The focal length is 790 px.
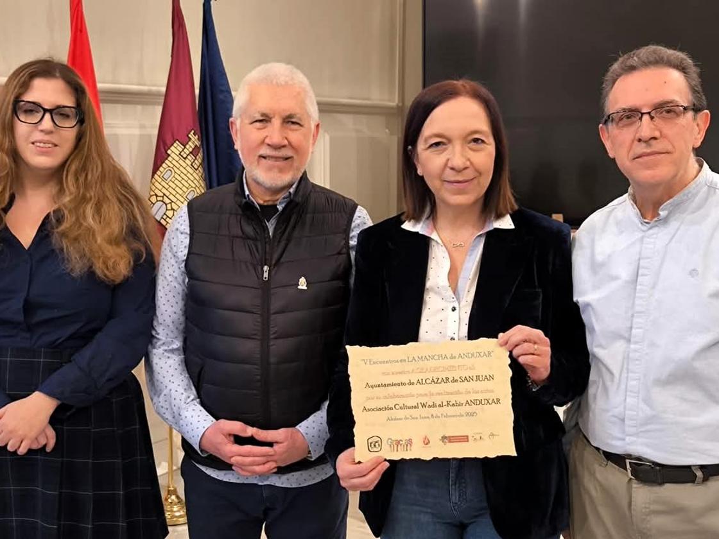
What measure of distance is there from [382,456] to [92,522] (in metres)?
0.78

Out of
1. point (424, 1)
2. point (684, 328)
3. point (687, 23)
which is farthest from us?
point (424, 1)

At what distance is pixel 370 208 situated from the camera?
4.85 metres

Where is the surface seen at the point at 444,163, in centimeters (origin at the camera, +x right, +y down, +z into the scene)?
(16, -20, 147)

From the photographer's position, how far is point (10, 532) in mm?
1744

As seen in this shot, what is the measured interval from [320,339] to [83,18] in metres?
1.73

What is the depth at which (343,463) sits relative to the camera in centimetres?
147

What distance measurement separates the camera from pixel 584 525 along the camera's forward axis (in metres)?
1.52

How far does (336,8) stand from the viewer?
14.7ft

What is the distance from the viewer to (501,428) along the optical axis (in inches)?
55.0

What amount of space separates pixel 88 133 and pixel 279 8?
2.53m

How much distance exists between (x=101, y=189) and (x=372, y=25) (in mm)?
3280

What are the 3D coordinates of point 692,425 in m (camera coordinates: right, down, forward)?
(0.57, 0.27, 1.36)

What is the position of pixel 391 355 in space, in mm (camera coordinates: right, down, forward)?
(58, 153, 1408)

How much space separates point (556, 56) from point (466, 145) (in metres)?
2.44

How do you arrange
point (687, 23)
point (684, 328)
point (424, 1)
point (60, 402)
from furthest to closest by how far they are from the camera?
point (424, 1)
point (687, 23)
point (60, 402)
point (684, 328)

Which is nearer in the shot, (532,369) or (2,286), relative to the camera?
(532,369)

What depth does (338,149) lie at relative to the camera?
4.52 meters

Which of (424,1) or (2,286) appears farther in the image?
(424,1)

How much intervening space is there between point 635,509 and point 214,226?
3.36ft

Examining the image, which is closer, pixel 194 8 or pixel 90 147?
pixel 90 147

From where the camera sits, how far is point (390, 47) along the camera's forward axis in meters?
4.86

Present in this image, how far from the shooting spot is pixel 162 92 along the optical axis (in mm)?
3365
